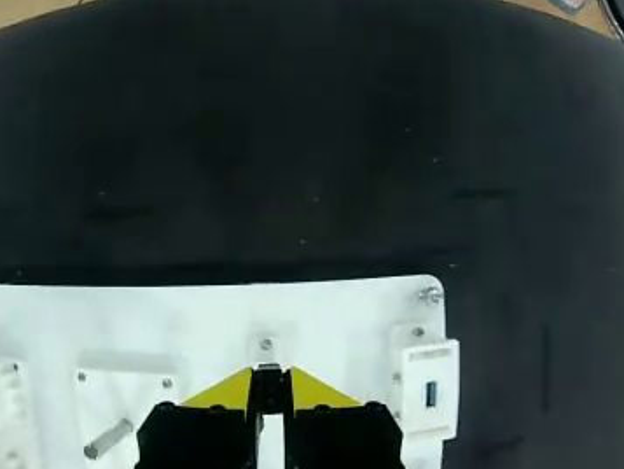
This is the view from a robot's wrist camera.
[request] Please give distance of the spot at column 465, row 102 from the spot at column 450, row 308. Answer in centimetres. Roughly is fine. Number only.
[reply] 13
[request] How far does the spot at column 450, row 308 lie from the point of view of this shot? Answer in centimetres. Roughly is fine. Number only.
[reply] 19
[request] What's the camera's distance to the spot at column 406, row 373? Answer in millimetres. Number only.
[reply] 157
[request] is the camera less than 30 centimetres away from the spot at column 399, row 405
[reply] Yep
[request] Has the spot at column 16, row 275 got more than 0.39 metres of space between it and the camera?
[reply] Nope
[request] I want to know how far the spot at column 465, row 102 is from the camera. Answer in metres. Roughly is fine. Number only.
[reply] 0.22
